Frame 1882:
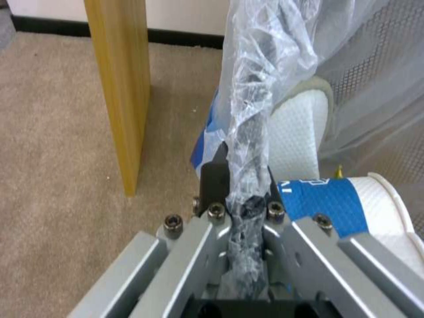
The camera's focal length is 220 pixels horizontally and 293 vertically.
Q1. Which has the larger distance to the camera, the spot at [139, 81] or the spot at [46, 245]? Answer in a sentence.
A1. Of the spot at [139, 81] and the spot at [46, 245], the more distant from the viewpoint is the spot at [139, 81].

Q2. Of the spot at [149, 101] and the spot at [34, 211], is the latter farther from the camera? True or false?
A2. false

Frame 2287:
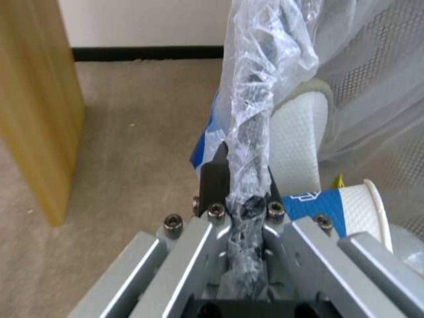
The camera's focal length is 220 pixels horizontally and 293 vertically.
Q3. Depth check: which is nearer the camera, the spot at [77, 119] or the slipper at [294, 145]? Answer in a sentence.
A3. Of the spot at [77, 119] and the slipper at [294, 145], the camera is closer to the slipper at [294, 145].

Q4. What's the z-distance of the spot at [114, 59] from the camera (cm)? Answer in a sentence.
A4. The camera depth at the spot at [114, 59] is 95.0 centimetres.

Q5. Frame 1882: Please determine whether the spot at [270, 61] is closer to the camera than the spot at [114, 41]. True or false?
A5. true

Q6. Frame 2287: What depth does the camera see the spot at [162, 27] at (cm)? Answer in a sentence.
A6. Along the camera's viewing axis, the spot at [162, 27] is 92.7 centimetres out.

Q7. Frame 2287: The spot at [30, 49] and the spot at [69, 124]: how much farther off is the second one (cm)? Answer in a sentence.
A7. The spot at [69, 124] sits deeper in the scene than the spot at [30, 49], by 18.0 centimetres.

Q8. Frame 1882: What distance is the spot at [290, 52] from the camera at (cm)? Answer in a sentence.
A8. Along the camera's viewing axis, the spot at [290, 52] is 10.6 centimetres out.

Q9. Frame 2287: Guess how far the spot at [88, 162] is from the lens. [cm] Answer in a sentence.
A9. The spot at [88, 162] sits 63.0 centimetres from the camera.

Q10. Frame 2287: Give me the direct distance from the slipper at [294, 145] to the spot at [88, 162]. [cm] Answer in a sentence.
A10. In the real scene, the slipper at [294, 145] and the spot at [88, 162] are separated by 63.1 centimetres, point to point.

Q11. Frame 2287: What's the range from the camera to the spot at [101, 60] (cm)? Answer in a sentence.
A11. The spot at [101, 60] sits 94.0 centimetres from the camera.

